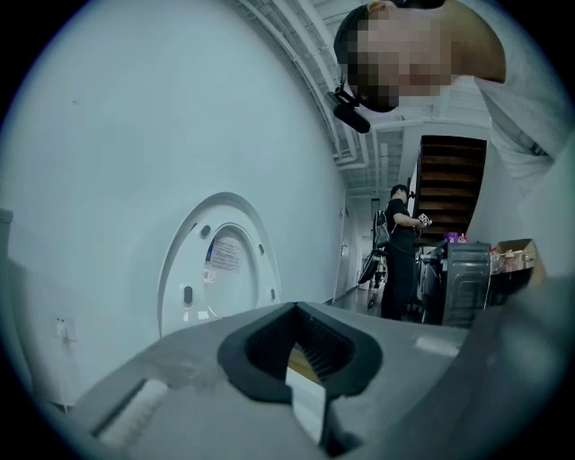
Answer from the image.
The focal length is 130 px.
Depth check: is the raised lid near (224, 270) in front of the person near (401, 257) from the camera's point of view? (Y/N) Y
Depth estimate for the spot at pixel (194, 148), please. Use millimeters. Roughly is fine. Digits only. 382
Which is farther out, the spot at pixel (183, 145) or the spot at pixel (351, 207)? spot at pixel (351, 207)
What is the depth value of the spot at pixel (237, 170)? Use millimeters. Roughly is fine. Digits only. 550
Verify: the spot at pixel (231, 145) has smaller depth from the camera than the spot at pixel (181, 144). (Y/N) N
